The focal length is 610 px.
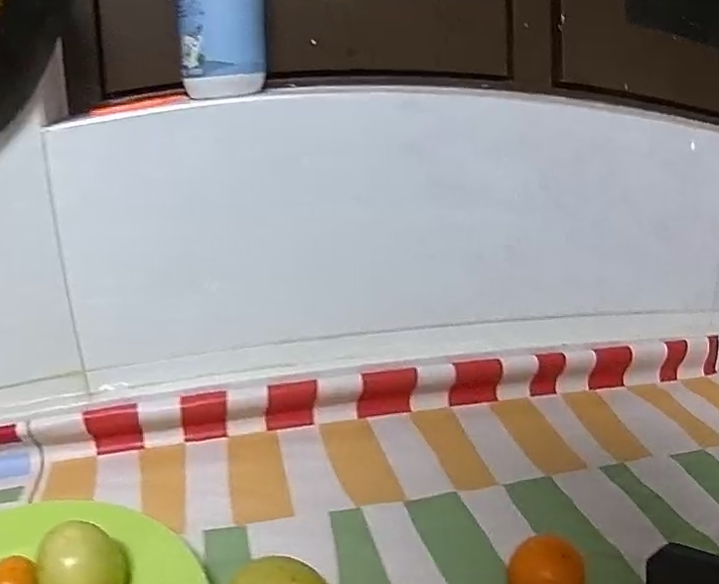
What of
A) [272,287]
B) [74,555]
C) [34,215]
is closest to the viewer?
[74,555]

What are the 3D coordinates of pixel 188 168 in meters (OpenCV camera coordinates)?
(-0.115, -0.090, 0.408)

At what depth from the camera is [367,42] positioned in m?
0.480

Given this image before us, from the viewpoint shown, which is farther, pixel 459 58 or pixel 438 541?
pixel 459 58

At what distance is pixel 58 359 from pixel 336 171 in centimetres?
24.7

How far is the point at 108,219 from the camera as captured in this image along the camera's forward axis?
403 mm

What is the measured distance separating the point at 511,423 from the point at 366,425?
0.114 metres

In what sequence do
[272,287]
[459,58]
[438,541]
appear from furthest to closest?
[459,58]
[272,287]
[438,541]

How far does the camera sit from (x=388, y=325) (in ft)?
1.574

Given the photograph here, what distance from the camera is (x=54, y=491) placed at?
0.379m

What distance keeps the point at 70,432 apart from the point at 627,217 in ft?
1.613

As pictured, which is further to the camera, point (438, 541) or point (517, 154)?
point (517, 154)

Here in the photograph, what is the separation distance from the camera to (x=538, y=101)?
45.9cm

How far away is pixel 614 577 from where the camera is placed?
0.294 m

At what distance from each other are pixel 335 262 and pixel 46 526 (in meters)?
0.272

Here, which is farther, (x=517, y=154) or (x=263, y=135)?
(x=517, y=154)

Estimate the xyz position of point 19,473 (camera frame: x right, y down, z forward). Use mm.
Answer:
(-263, 126, 402)

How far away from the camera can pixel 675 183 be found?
1.663 ft

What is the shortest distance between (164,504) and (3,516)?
10.9cm

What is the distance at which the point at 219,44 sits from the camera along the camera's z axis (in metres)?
0.396

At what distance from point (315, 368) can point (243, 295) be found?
7.8 centimetres

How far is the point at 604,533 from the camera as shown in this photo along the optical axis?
32.9 cm

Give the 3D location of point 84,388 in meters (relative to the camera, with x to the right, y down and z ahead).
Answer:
(-0.210, 0.066, 0.431)
